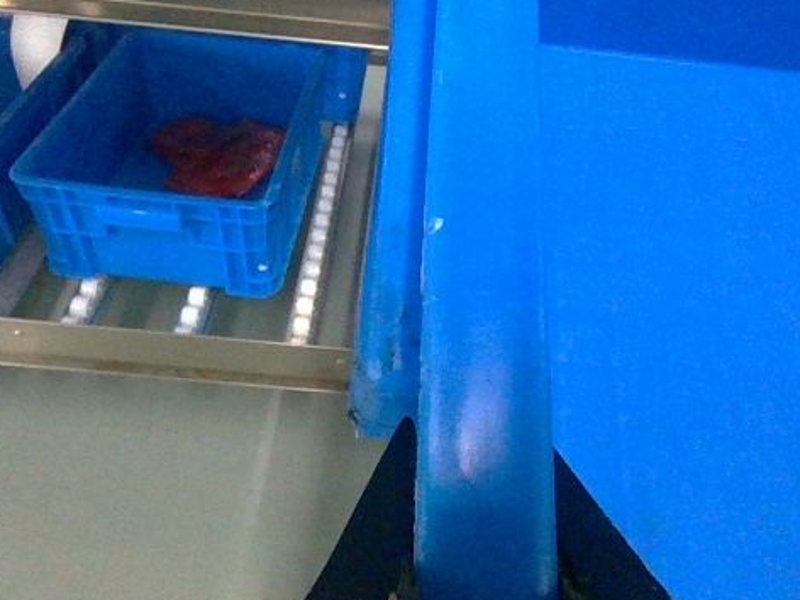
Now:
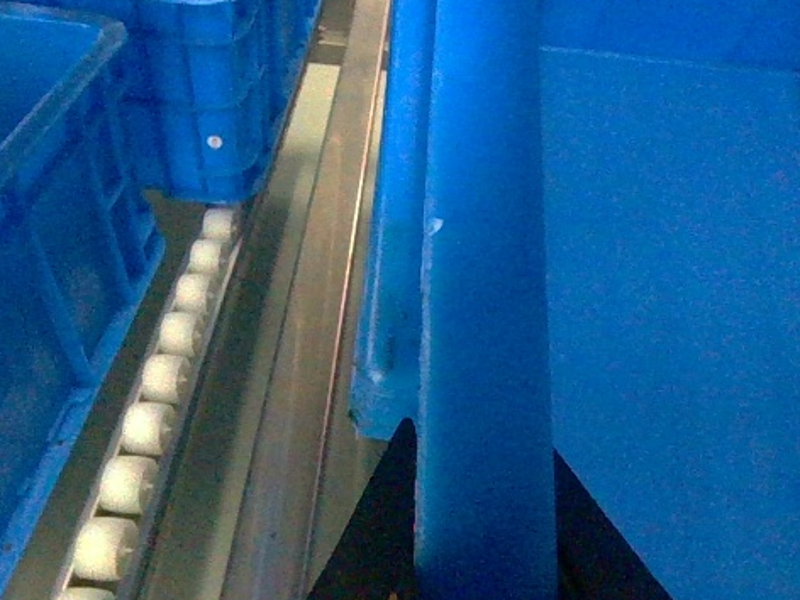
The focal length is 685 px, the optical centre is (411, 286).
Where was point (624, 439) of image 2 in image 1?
[620, 443]
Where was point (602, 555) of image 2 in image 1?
on the gripper
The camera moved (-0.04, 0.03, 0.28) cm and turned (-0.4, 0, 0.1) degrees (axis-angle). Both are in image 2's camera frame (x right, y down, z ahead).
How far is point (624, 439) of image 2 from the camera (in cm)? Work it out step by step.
Match in image 1: (620, 443)
Lens distortion: small
Without the rotation = (620, 443) rotated by (0.4, 0, -0.1) degrees = (620, 438)
Shift in x = 620 - 624 = -4 px, too small to triangulate
Depth ≈ 23.6 cm
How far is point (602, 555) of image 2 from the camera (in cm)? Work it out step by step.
Match in image 1: it moves with the camera, so can't triangulate
Depth ≈ 7.3 cm
